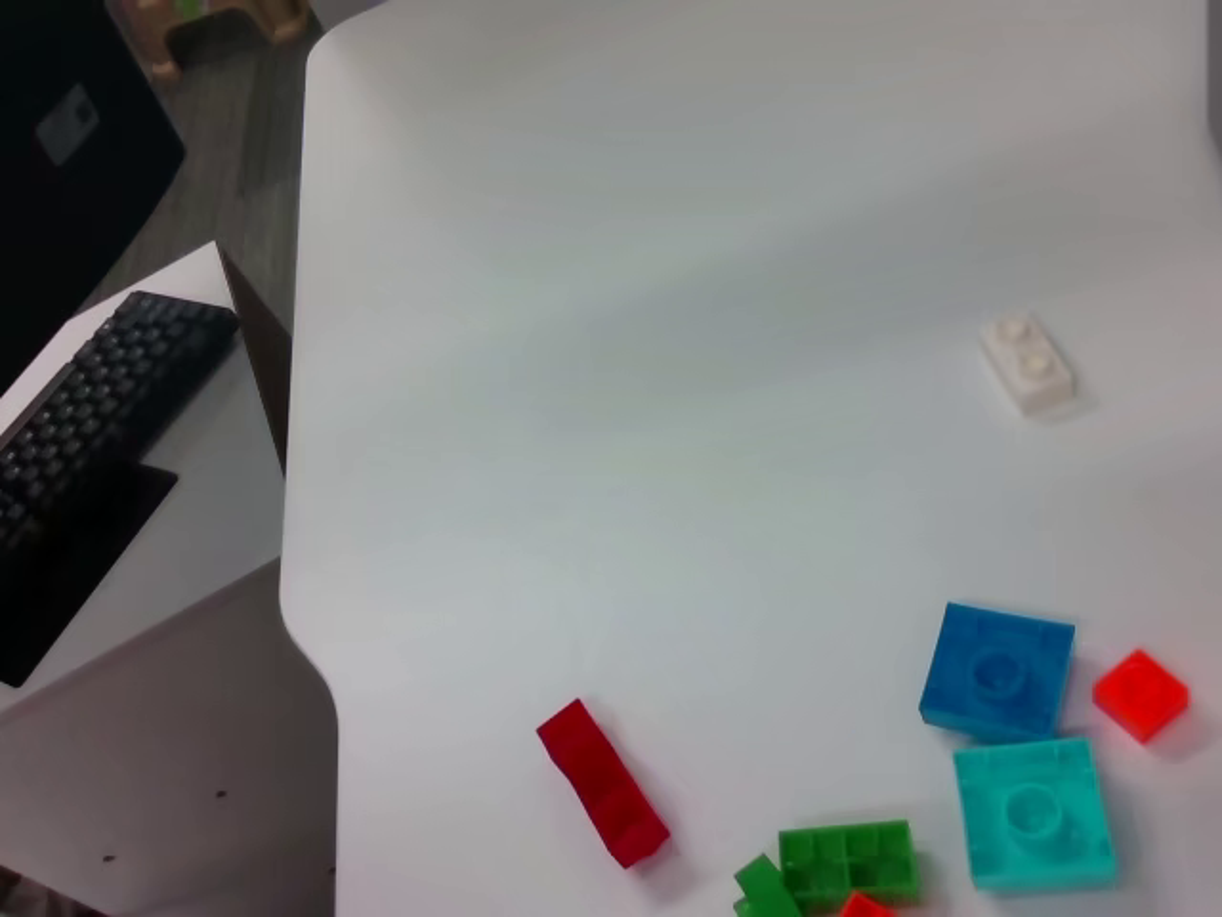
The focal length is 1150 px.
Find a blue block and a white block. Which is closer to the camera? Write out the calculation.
Blue block: pixel (997, 669), depth ≈ 29.2 cm
White block: pixel (1030, 363), depth ≈ 34.6 cm
Depths: 29.2 < 34.6
Answer: blue block
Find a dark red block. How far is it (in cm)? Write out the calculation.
Location: (600, 780)
Edges: (581, 800), (627, 769)
Size in the image = √((627 − 581)² + (800 − 769)²) = 55 px
True size ≈ 1.5 cm
Distance from the camera = focal length × true size / size in the image = 1150 × 1.5 / 55 = 31.4 cm
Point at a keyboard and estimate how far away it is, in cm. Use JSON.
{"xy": [96, 402], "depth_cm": 83.5}
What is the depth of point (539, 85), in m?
0.545
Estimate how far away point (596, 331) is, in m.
0.431
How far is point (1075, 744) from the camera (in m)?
0.274
